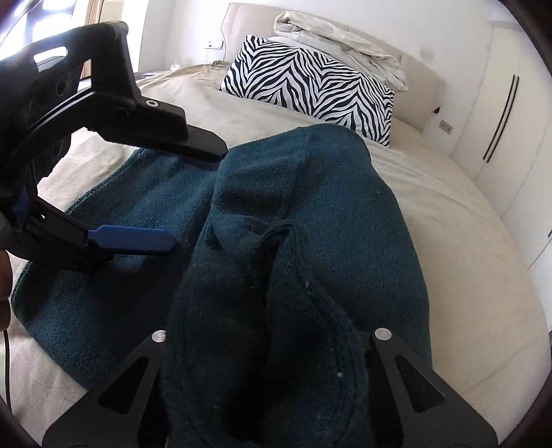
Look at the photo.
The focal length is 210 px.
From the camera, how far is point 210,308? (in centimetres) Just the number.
8.3
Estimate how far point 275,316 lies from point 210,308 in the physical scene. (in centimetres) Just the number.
2.8
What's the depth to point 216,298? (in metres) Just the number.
0.087
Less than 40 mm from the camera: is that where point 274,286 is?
No
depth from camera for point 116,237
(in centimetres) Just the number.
10.5
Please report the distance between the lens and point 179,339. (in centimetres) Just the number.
6.6
